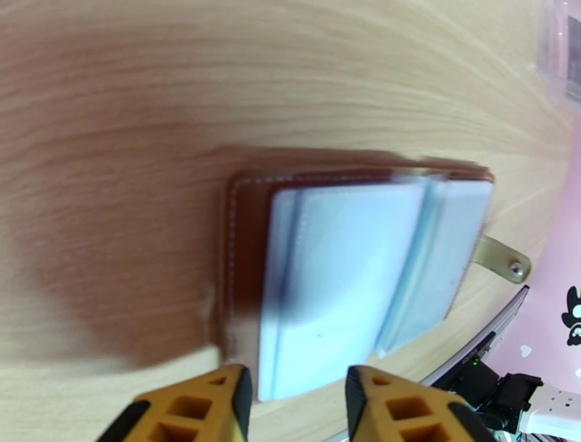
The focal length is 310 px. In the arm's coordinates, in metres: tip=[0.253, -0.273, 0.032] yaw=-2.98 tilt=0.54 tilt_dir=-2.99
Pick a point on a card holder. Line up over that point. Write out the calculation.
Card holder: pixel (301, 227)
Going straight down, the gripper lands at: (279, 350)
Offset right in the image ≈ 0.008 m
Offset up in the image ≈ 0.046 m
Image right, in the arm's axes = (cos(yaw), sin(yaw)) = (cos(-2.98), sin(-2.98)) = (-0.987, -0.161)
Image up, in the arm's axes = (-sin(yaw), cos(yaw)) = (0.161, -0.987)
Move = offset right × image right + offset up × image up = 0.008 × (-0.987, -0.161) + 0.046 × (0.161, -0.987) = (0.000, -0.047) m
New position = tip + move = (0.253, -0.273) + (0.000, -0.047) = (0.253, -0.320) m
Distance to move = √(0.000² + (-0.047)²) = 0.047 m
Lined up before moving (within 0.02 m)? 0.047 ≥ 0.02, so no
